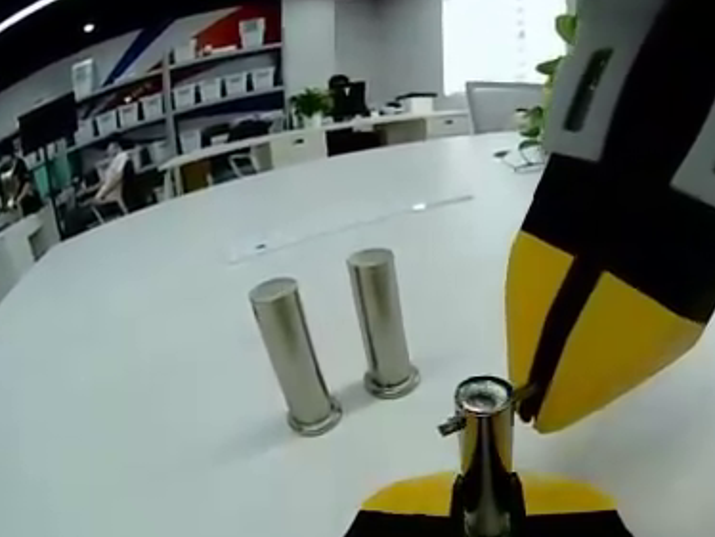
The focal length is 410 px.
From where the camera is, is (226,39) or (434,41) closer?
(434,41)

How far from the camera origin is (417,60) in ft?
15.619

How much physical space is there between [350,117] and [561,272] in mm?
3876

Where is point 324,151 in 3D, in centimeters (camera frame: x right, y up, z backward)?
(-27.9, 85.4, -293.1)

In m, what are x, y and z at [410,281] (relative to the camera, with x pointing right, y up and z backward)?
(0.037, -0.009, -0.283)

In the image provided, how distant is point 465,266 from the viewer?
11.52 inches

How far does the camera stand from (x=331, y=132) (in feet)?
12.674

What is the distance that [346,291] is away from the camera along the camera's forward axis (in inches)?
11.29

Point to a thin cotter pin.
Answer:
(450, 423)

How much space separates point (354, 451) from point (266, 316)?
6.3 centimetres

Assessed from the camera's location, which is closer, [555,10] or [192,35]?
[555,10]

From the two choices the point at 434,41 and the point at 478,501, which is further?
the point at 434,41

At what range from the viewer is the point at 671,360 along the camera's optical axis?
0.198ft

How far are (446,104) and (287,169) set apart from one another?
3.682 meters

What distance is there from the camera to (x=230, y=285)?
0.334 m

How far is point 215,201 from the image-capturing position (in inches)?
28.53

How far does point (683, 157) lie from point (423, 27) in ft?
17.730

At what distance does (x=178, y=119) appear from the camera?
4.678 meters
